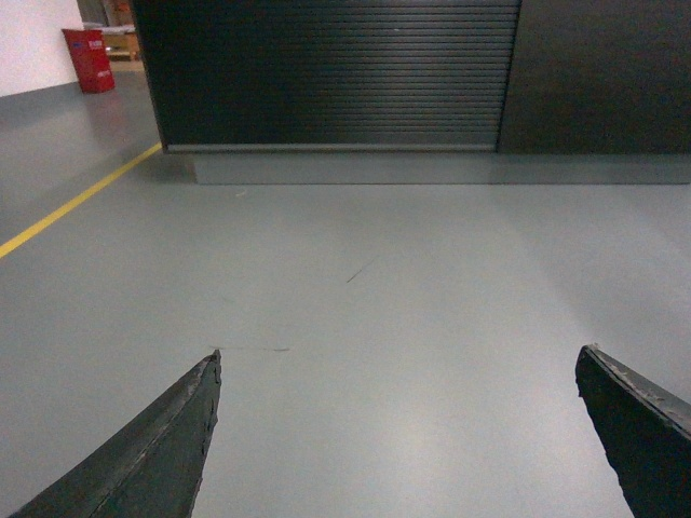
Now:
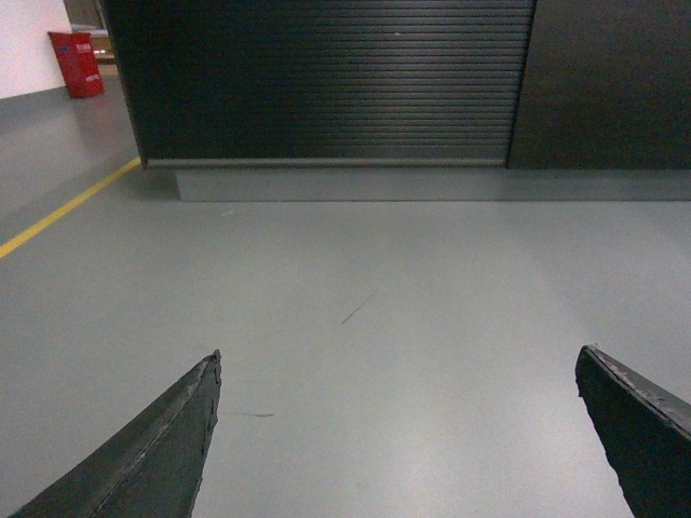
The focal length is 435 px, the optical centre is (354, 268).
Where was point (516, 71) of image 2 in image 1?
[504, 64]
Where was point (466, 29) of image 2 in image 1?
[458, 25]
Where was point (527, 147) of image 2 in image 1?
[515, 133]
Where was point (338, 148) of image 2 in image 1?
[341, 135]
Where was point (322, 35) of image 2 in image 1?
[327, 30]
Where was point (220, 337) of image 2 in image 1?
[239, 296]
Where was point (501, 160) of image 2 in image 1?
[491, 145]
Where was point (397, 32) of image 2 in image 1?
[396, 28]
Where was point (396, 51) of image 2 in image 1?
[395, 45]
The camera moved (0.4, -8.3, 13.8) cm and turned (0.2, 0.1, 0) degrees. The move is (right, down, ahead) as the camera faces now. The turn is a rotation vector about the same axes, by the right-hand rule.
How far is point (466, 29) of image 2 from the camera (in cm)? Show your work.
Same point in image 1: (458, 25)
Lens distortion: small
With the camera's turn undone = (458, 25) rotated by (-0.2, -0.1, 0) degrees = (457, 27)
Shift in x = 457 - 466 = -9 px, too small to triangulate
Depth by eye: about 133.5 cm
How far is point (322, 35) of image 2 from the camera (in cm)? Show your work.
Same point in image 1: (327, 30)
Lens distortion: small
With the camera's turn undone = (327, 30) rotated by (-0.2, -0.1, 0) degrees = (326, 32)
Shift in x = 326 - 322 = 4 px, too small to triangulate
Depth by eye: about 134.9 cm
